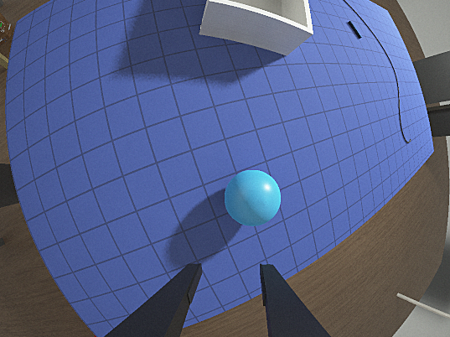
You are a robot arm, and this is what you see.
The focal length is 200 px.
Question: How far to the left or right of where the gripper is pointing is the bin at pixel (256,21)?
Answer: 2.0 cm right

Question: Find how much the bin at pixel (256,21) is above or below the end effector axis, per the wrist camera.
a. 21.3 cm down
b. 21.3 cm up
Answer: b. 21.3 cm up

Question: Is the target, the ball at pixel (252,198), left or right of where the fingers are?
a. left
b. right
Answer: b. right

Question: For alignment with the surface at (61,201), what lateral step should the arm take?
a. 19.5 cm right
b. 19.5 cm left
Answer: b. 19.5 cm left

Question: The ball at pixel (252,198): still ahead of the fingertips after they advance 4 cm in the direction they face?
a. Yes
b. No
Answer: a. Yes

